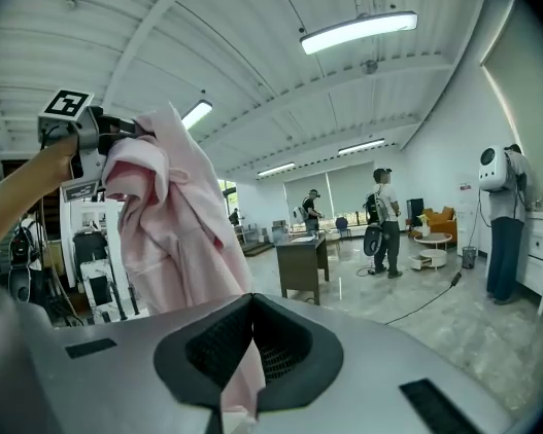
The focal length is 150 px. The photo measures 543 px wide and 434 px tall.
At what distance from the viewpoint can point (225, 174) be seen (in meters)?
4.899

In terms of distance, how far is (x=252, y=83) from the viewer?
5.671ft

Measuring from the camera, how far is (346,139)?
11.189 ft

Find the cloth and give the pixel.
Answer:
(174, 228)

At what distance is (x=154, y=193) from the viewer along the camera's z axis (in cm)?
17.3

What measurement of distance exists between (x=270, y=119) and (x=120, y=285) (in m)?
4.050

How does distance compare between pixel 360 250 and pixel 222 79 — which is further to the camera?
pixel 360 250

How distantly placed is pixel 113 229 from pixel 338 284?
3847 millimetres

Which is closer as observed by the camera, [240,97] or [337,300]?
[337,300]

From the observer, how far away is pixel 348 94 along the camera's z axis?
2104mm

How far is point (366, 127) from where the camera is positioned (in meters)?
3.157

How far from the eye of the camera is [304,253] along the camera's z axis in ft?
5.568

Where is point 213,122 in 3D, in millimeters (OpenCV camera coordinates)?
(-983, -1676, 2398)

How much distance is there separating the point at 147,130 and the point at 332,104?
3154mm

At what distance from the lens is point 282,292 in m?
1.837

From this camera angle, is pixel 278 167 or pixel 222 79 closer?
pixel 222 79

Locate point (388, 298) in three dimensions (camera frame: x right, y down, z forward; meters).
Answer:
(1.352, 0.907, 1.444)

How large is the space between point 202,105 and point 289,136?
2.246 meters
